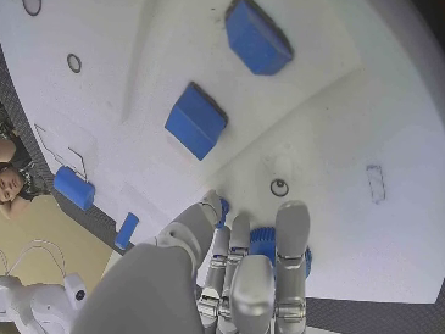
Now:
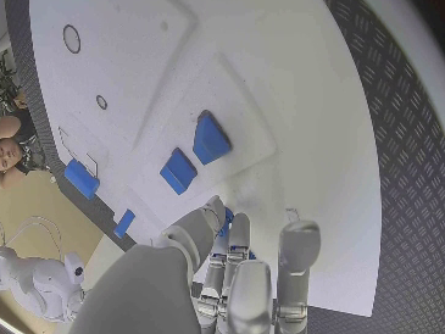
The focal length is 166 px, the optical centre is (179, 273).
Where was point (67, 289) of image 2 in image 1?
[69, 317]
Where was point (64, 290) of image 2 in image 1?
[65, 319]
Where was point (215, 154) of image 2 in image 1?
[270, 58]
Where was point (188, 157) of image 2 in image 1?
[210, 95]
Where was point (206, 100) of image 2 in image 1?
out of view
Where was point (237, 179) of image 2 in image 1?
[292, 124]
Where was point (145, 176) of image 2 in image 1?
[145, 156]
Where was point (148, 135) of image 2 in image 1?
[142, 88]
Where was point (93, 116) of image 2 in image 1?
[67, 90]
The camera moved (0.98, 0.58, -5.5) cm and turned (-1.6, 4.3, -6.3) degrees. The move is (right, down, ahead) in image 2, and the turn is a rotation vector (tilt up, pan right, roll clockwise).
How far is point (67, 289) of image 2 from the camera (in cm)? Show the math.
In image 1: (69, 317)
Lens distortion: too large to triangulate
Depth by eye ≈ 30.4 cm
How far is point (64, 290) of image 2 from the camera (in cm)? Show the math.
In image 1: (65, 319)
Lens distortion: too large to triangulate
Depth by eye ≈ 29.9 cm
